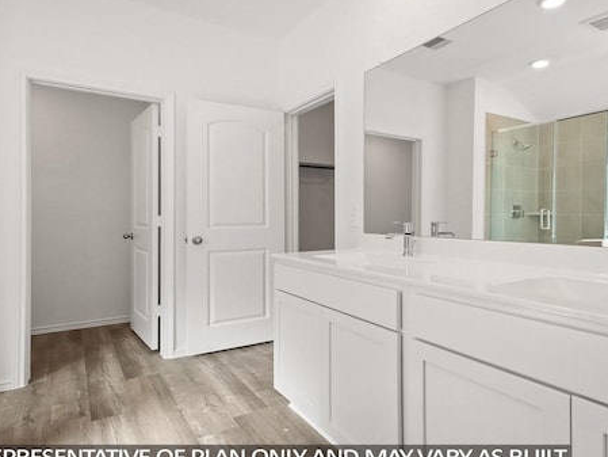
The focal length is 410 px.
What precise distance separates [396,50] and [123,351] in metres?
2.76

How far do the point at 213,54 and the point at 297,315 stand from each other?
7.13ft

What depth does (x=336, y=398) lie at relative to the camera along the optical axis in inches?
65.2

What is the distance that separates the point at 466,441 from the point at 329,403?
682mm

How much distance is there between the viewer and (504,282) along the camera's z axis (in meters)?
1.20

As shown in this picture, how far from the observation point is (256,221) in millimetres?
3145

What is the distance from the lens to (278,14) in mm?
2923

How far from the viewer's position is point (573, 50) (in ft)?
4.60

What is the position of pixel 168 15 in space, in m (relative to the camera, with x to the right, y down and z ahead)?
(-0.94, -1.49, 2.94)

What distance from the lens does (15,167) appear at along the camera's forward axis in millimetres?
2486

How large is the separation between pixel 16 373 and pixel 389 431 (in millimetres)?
2255

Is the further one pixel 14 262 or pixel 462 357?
pixel 14 262

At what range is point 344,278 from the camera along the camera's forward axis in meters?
1.59

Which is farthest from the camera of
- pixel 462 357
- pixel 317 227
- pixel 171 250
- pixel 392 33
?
pixel 317 227

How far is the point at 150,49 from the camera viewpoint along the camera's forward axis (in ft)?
9.49

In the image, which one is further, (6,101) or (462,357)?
(6,101)

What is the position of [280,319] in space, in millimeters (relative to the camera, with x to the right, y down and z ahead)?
(-111, 455, 2078)

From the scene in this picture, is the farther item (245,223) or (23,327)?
(245,223)

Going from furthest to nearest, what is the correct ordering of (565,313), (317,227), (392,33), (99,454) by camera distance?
1. (317,227)
2. (392,33)
3. (99,454)
4. (565,313)

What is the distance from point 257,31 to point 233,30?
185mm

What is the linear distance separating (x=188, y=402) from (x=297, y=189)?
178 centimetres

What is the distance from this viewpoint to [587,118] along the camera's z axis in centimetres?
137

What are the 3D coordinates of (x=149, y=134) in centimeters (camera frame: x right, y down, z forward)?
(-113, -69, 309)
